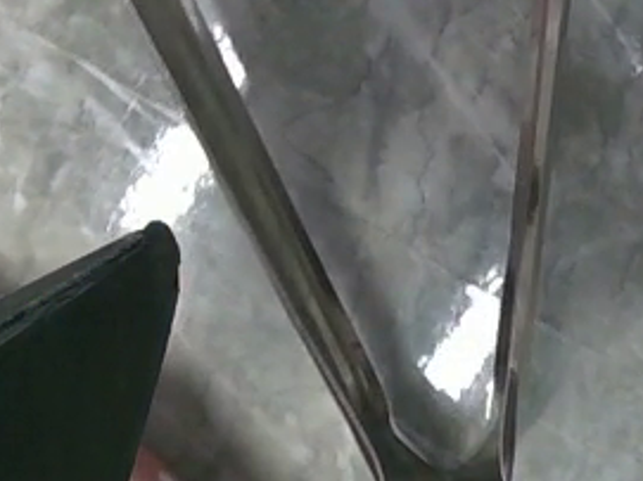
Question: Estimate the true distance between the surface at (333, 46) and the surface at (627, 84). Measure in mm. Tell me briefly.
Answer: Best guess: 50 mm.

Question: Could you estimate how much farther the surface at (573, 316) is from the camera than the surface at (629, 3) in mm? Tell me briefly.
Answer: Roughly 26 mm farther from the camera.

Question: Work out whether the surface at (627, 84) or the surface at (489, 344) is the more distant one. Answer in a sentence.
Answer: That would be the surface at (489, 344).

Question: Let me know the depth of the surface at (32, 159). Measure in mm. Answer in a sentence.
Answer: It's 177 mm away.

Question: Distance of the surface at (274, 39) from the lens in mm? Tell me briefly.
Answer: About 159 mm.

